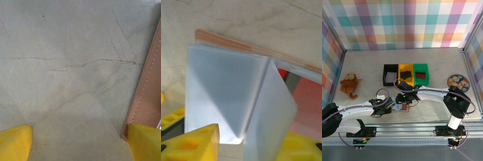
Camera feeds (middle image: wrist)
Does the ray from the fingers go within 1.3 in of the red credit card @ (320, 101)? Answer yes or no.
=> no
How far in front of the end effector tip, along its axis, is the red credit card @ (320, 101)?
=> 11 mm
